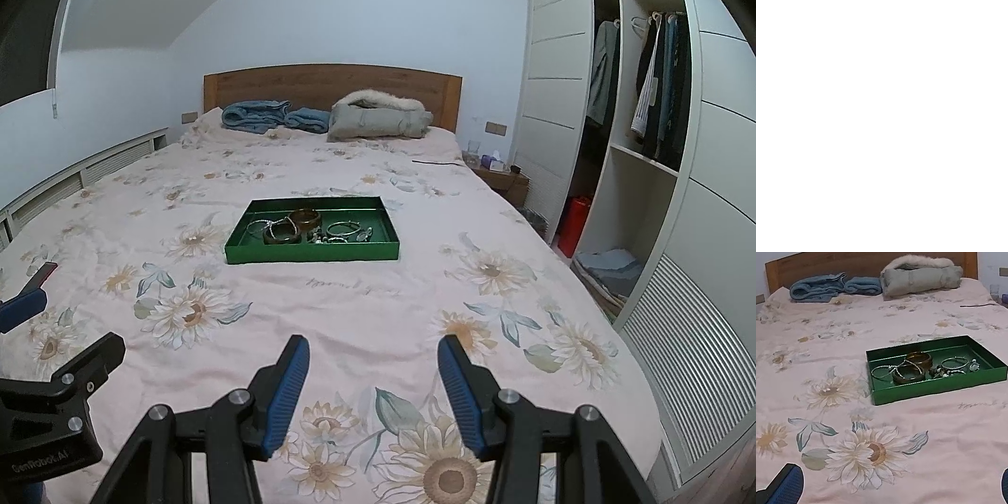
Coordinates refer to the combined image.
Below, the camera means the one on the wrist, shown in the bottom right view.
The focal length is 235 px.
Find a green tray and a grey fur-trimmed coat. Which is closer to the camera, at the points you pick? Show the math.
Green tray: at (995, 371), depth: about 47.4 cm
Grey fur-trimmed coat: at (921, 278), depth: about 135.7 cm
Comparison: 47.4 < 135.7
Closer to the camera: green tray
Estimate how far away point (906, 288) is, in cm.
137.5
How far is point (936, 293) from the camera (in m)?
1.397
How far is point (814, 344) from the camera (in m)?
0.813
